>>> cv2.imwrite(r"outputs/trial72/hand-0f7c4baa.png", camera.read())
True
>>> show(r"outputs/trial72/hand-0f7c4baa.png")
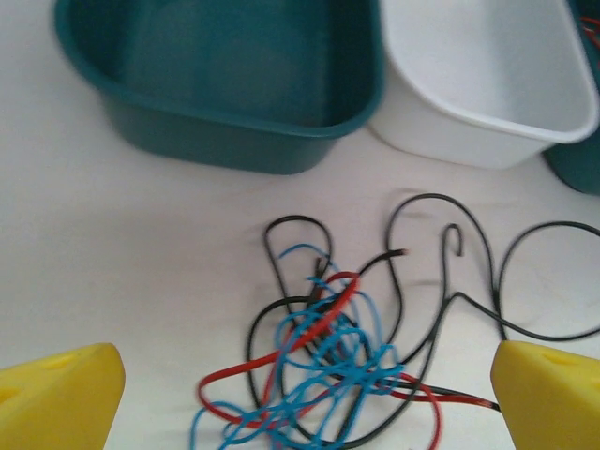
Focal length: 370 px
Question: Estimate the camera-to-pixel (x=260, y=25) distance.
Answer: 28.0 cm

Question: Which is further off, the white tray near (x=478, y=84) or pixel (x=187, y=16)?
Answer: the white tray near (x=478, y=84)

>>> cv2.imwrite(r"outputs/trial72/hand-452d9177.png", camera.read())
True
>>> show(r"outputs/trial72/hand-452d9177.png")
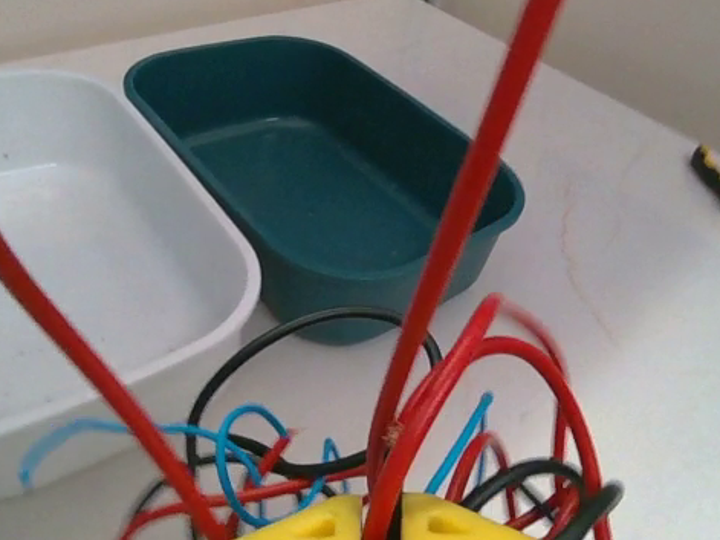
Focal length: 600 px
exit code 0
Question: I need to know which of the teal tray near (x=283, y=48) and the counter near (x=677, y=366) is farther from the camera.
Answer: the teal tray

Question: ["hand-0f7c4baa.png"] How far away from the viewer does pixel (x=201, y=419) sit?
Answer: 17.6 cm

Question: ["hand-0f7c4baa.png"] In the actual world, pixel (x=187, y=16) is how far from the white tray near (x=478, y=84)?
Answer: 24.9 cm

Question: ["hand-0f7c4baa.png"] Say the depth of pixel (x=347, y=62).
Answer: 24.9 cm

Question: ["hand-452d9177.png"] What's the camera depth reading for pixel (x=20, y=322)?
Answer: 30.2 cm

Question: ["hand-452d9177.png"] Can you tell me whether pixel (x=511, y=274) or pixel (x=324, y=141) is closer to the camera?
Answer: pixel (x=511, y=274)

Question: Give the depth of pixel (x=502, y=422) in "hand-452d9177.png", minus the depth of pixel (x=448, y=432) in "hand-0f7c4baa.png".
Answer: 9.6 cm

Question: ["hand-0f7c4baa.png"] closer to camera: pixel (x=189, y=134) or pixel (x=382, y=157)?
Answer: pixel (x=189, y=134)

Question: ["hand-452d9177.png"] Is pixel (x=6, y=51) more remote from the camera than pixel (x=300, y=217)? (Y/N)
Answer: Y

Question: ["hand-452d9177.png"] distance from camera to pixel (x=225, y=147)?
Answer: 44.2 cm

